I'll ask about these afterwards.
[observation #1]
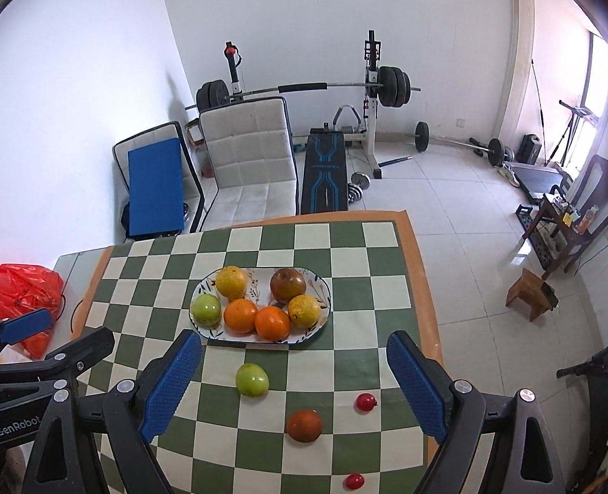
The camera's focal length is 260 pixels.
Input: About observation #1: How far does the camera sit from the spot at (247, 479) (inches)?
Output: The camera is separated from the spot at (247, 479) by 11.1 in.
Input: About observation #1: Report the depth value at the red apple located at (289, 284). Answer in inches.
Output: The estimated depth of the red apple located at (289, 284) from the camera is 17.6 in.
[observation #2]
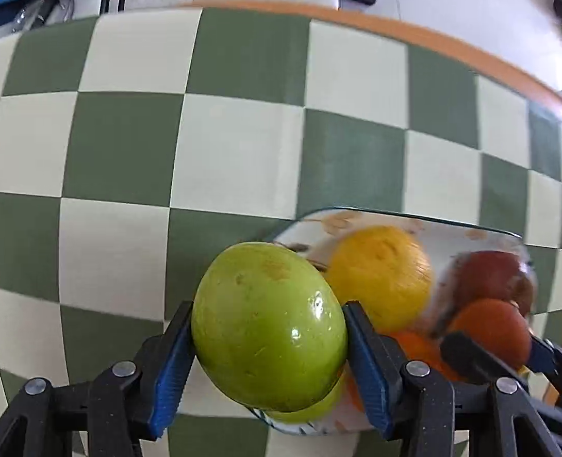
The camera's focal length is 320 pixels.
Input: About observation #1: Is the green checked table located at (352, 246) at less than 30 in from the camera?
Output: Yes.
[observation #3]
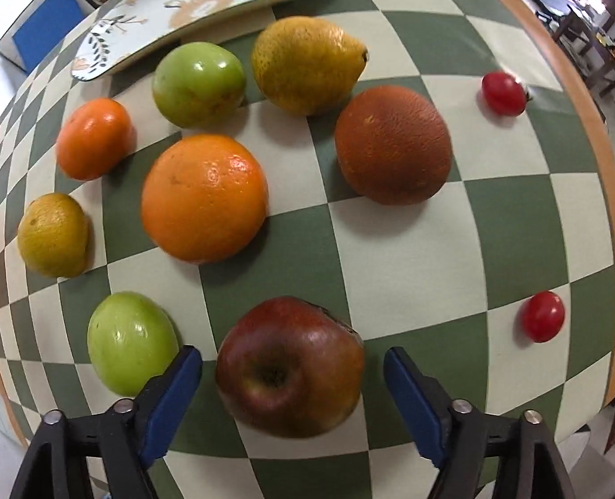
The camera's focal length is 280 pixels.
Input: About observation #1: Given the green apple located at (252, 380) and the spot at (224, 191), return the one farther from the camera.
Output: Between the spot at (224, 191) and the green apple located at (252, 380), the one that lies farther from the camera is the spot at (224, 191).
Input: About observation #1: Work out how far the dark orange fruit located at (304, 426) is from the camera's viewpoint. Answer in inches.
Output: The dark orange fruit located at (304, 426) appears at a camera distance of 12.1 in.
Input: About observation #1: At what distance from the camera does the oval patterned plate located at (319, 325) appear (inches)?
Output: The photo places the oval patterned plate located at (319, 325) at a depth of 17.1 in.
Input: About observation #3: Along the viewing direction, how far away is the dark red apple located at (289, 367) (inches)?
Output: Along the camera's viewing axis, the dark red apple located at (289, 367) is 3.0 in out.
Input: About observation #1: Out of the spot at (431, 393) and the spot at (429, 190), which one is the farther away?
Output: Comparing how far the spot at (431, 393) and the spot at (429, 190) are from the camera, the farther is the spot at (429, 190).
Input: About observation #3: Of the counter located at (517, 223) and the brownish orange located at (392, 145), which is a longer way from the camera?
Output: Of the counter located at (517, 223) and the brownish orange located at (392, 145), the more distant from the viewpoint is the counter.
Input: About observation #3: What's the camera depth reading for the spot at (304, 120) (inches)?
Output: The depth of the spot at (304, 120) is 5.0 in.
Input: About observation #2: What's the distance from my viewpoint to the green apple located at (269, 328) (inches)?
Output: The camera is separated from the green apple located at (269, 328) by 3.3 in.
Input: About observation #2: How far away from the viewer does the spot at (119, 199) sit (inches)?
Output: The depth at the spot at (119, 199) is 7.3 in.
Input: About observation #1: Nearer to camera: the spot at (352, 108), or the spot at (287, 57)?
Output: Of the spot at (352, 108) and the spot at (287, 57), the lower depth value goes to the spot at (287, 57).
